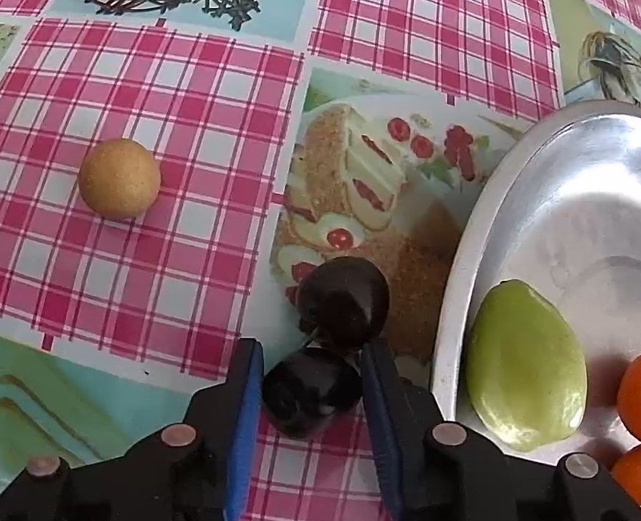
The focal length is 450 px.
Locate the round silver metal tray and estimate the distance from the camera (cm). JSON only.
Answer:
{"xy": [609, 144], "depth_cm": 15.9}

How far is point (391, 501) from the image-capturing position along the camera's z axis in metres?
0.075

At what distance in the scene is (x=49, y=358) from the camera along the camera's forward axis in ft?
0.400

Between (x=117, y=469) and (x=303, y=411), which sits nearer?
(x=117, y=469)

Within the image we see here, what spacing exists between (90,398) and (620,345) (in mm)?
209

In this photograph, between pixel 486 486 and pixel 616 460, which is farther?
pixel 616 460

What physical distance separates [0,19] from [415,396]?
22.5cm

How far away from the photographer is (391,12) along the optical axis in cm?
17.8

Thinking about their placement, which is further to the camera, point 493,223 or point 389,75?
point 389,75

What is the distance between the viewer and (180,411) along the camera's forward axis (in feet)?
0.418

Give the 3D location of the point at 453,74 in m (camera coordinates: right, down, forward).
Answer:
(0.058, -0.080, 0.175)

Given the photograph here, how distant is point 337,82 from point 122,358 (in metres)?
0.126

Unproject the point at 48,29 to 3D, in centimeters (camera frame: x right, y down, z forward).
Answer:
(-11.7, -9.9, 14.7)

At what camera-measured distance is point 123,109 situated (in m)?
0.145

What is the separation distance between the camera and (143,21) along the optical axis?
6.08 inches

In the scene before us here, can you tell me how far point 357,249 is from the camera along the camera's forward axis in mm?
150

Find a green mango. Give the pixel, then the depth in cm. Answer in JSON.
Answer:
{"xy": [524, 364], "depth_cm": 11.8}

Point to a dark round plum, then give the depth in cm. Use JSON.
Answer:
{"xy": [309, 390], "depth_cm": 11.7}

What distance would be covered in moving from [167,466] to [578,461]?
0.078 meters

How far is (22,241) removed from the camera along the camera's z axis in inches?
5.03
